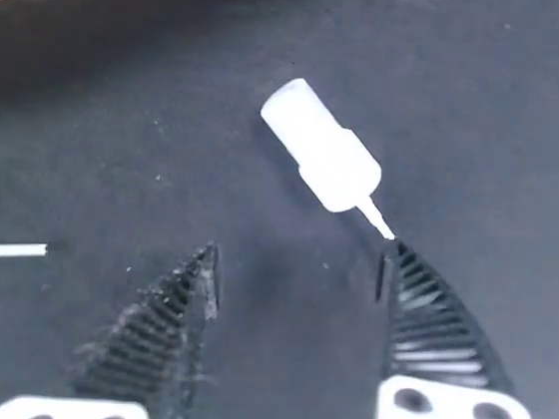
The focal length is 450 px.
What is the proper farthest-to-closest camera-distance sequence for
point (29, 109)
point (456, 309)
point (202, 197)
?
1. point (202, 197)
2. point (29, 109)
3. point (456, 309)

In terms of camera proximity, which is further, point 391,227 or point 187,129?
point 391,227

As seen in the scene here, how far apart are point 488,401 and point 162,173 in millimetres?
119

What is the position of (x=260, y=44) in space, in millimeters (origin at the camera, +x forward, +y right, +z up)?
(146, -6, 54)

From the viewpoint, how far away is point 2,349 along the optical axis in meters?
0.174

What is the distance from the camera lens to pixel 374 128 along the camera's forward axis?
0.172 m

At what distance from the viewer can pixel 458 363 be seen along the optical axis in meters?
0.090

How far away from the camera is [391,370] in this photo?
88mm

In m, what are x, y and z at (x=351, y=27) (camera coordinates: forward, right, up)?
(0.152, 0.024, 0.061)

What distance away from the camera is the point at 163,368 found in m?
0.089

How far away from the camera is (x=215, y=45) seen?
143 millimetres

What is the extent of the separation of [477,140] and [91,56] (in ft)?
0.486

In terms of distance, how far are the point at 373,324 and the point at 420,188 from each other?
73 mm

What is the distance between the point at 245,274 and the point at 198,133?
2.55 inches

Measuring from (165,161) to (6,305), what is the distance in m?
0.081

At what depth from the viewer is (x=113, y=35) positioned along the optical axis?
5.24 inches

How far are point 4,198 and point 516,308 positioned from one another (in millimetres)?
242

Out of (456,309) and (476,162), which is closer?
(456,309)

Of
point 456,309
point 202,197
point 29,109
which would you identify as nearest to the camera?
point 456,309

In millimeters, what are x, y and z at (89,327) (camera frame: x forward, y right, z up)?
(180, -76, -47)

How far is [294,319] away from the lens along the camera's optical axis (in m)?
0.208

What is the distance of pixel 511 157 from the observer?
195mm
